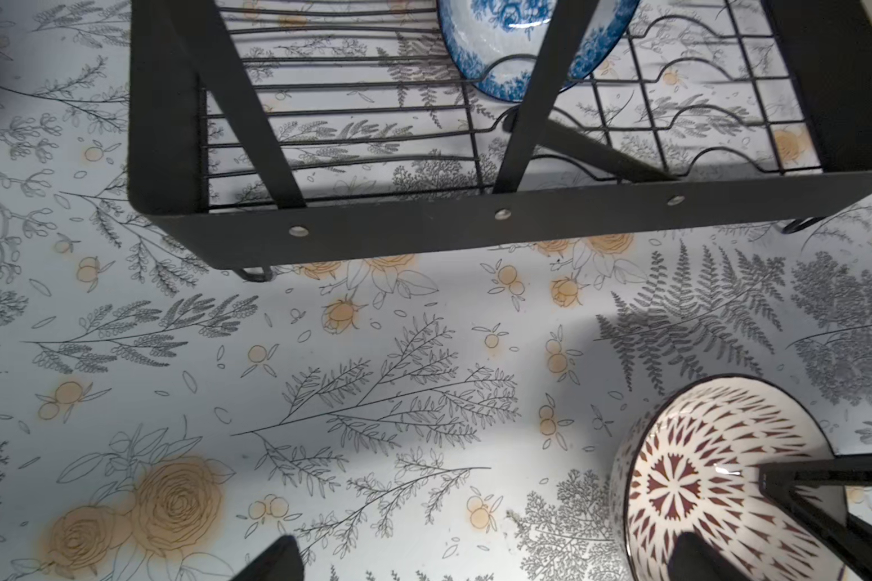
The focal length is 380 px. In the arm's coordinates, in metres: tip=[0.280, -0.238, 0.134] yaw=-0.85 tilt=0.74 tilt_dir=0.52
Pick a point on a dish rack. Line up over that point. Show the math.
Dish rack: at (317, 142)
Where the gripper would land: (444, 490)
Error right in the image: about -0.085 m
Error up in the image: about 0.196 m
Image right, in the arm's axes = (cos(yaw), sin(yaw)) = (cos(-0.85), sin(-0.85)) = (0.660, -0.751)
Image up, in the arm's axes = (-sin(yaw), cos(yaw)) = (0.751, 0.660)
Move = error right * image right + error up * image up = -0.085 * (0.660, -0.751) + 0.196 * (0.751, 0.660) = (0.091, 0.193) m
Target = tip + move = (0.280, -0.238) + (0.091, 0.193) = (0.371, -0.045) m
Distance to move = sqrt(0.091^2 + 0.193^2) = 0.213 m
Lined up already (within 0.02 m)? 0.213 >= 0.02, so no
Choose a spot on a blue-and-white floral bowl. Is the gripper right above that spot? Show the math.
Blue-and-white floral bowl: at (490, 29)
Where the gripper would land: (444, 490)
Error right in the image: about 0.019 m
Error up in the image: about 0.261 m
Image right, in the arm's axes = (cos(yaw), sin(yaw)) = (cos(-0.85), sin(-0.85)) = (0.660, -0.751)
Image up, in the arm's axes = (-sin(yaw), cos(yaw)) = (0.751, 0.660)
Move = error right * image right + error up * image up = 0.019 * (0.660, -0.751) + 0.261 * (0.751, 0.660) = (0.209, 0.158) m
Target = tip + move = (0.280, -0.238) + (0.209, 0.158) = (0.489, -0.080) m
Distance to move = sqrt(0.209^2 + 0.158^2) = 0.262 m
Lined up (within 0.02 m)? 0.262 >= 0.02, so no
